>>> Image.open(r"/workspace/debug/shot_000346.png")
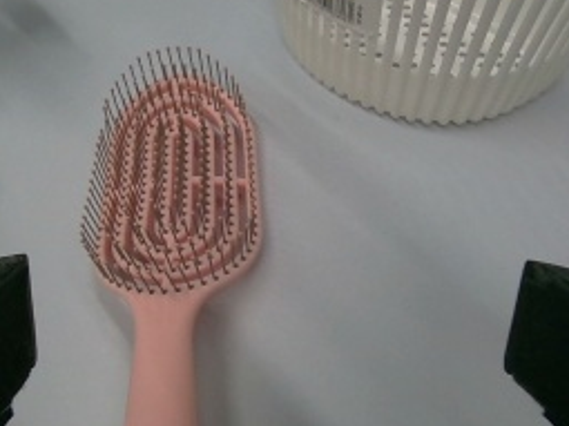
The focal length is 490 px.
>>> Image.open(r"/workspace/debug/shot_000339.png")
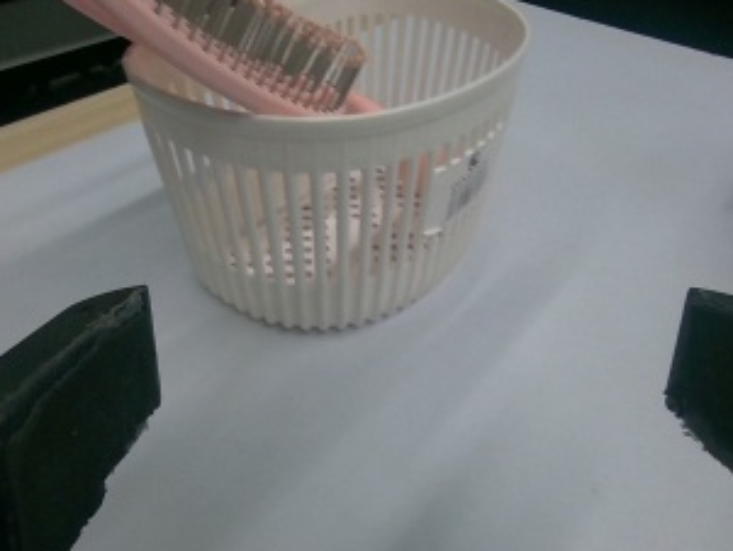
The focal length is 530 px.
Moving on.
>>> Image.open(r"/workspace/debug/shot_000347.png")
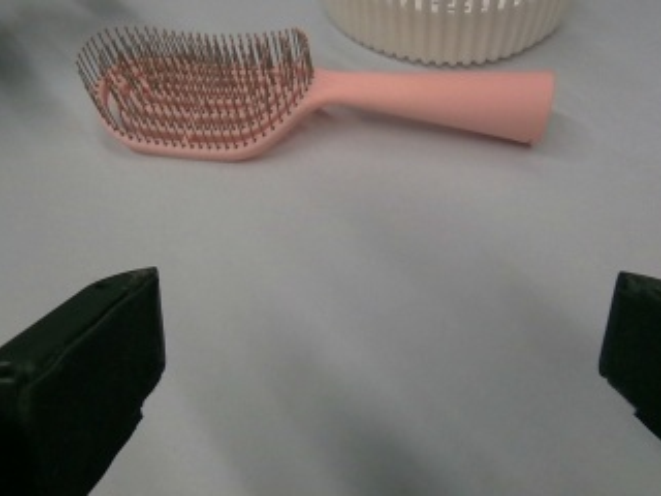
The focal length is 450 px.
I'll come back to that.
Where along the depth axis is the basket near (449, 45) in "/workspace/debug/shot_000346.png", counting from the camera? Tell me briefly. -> 7.8 inches or so.
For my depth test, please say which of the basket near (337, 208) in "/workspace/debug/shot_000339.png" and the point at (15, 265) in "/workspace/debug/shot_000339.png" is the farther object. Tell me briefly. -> Farther: the point at (15, 265) in "/workspace/debug/shot_000339.png"
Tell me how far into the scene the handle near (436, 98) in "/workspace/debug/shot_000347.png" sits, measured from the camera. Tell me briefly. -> Approximately 7.6 inches.
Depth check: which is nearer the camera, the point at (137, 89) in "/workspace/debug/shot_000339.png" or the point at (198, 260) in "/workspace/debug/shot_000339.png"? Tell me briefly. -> I'd say the point at (137, 89) in "/workspace/debug/shot_000339.png".
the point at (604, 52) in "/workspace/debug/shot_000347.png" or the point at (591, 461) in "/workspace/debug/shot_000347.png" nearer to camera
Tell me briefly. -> The point at (591, 461) in "/workspace/debug/shot_000347.png" is the nearer one.
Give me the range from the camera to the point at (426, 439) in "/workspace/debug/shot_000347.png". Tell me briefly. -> It's roughly 5.4 inches from the lens.
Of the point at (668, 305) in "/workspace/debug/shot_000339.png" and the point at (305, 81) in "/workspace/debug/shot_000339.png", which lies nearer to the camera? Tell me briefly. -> The point at (305, 81) in "/workspace/debug/shot_000339.png".
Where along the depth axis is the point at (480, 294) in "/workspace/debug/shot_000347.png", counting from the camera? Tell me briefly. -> It's about 6.4 inches away.
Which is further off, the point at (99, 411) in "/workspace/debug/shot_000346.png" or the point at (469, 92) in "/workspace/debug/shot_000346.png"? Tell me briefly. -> Probably the point at (469, 92) in "/workspace/debug/shot_000346.png".
